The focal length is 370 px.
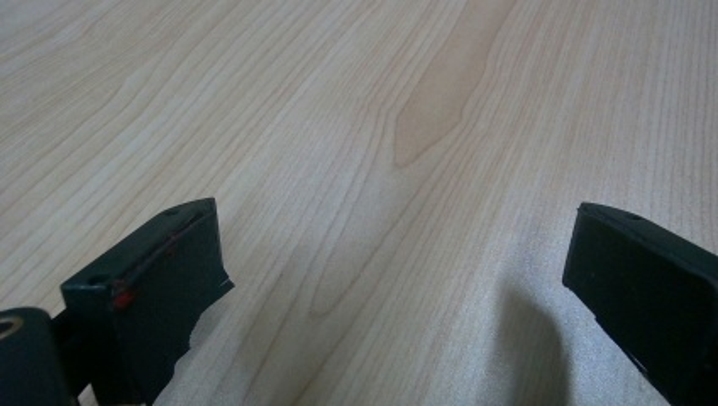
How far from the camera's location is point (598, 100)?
0.143m

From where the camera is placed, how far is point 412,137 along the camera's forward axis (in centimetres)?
13.8

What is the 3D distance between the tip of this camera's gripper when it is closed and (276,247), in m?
0.036

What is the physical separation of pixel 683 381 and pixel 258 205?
113mm

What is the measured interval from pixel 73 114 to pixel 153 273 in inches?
5.20

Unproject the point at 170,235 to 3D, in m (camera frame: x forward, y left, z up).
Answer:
(0.072, 0.037, -0.006)

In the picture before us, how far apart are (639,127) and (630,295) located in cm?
9.5

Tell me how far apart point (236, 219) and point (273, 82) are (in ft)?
0.223

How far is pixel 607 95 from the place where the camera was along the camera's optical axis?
0.145 metres

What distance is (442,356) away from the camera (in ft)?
0.319

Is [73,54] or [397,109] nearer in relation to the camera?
[397,109]

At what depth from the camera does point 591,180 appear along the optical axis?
12.4cm

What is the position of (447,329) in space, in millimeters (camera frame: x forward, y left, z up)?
(101, -24, -35)

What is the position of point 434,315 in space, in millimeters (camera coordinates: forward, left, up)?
(103, -21, -31)

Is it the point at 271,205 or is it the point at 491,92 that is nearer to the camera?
the point at 271,205

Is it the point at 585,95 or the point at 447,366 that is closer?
the point at 447,366

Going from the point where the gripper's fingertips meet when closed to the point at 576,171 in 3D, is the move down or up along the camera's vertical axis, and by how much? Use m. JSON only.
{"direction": "up", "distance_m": 0.018}

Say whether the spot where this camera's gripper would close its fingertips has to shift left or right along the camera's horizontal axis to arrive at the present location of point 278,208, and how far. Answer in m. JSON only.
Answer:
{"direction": "left", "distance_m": 0.037}

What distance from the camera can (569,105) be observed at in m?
0.143

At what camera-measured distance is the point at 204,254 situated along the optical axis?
84 millimetres

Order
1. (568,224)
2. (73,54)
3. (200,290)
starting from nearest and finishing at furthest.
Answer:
1. (200,290)
2. (568,224)
3. (73,54)

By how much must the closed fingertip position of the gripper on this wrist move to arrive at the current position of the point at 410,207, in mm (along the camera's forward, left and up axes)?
(8, -7, 6)

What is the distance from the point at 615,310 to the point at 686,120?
0.350ft

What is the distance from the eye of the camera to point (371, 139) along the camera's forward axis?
0.138 m

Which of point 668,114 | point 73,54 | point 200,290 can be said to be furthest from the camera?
point 73,54

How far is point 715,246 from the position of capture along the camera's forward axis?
11.0 cm

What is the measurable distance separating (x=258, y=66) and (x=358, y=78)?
46 millimetres
